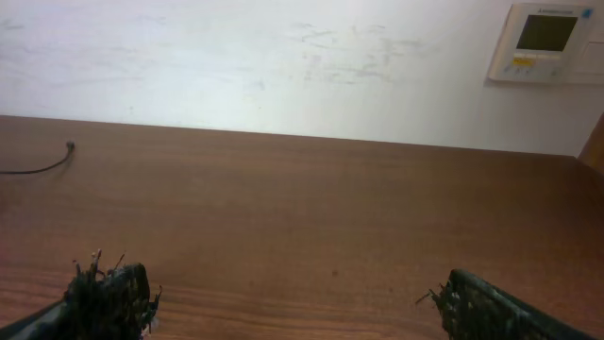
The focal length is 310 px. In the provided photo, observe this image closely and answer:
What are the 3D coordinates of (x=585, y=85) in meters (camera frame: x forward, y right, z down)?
(0.552, 0.520, -0.152)

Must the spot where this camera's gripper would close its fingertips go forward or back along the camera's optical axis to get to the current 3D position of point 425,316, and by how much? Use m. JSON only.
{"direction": "forward", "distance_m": 0.185}

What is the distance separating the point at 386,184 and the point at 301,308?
0.856 feet

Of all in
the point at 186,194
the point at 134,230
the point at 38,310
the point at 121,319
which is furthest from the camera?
the point at 186,194

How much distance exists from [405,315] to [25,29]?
75.5 cm

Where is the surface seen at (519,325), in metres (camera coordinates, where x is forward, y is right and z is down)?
(0.064, 0.046, 0.033)

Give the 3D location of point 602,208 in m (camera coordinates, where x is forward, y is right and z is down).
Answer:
(0.461, 0.459, 0.059)

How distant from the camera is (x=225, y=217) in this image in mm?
385

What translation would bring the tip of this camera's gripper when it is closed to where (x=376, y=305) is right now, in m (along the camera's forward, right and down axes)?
(0.193, 0.073, 0.094)

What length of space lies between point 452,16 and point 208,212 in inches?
19.76

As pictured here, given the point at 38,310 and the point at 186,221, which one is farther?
the point at 186,221

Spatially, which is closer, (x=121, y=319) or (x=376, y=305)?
(x=121, y=319)

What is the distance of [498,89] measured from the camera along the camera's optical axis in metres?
0.566

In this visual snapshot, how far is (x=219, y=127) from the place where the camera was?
24.72 inches

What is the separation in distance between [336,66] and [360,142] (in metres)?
0.154

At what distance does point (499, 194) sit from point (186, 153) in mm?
516

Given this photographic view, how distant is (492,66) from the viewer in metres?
0.544

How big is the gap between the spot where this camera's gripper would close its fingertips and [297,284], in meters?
0.223

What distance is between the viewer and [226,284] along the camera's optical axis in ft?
0.976

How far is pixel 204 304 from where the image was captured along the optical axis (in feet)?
0.907

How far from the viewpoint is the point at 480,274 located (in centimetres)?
33.0

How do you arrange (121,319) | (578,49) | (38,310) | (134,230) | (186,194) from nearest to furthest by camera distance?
1. (121,319)
2. (38,310)
3. (134,230)
4. (186,194)
5. (578,49)

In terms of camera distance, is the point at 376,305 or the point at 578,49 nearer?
the point at 376,305

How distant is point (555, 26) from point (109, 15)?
760mm

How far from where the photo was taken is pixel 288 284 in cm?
30.2

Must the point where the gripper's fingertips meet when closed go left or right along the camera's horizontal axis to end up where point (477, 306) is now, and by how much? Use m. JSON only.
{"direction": "right", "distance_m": 0.046}

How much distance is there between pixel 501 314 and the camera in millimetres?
69
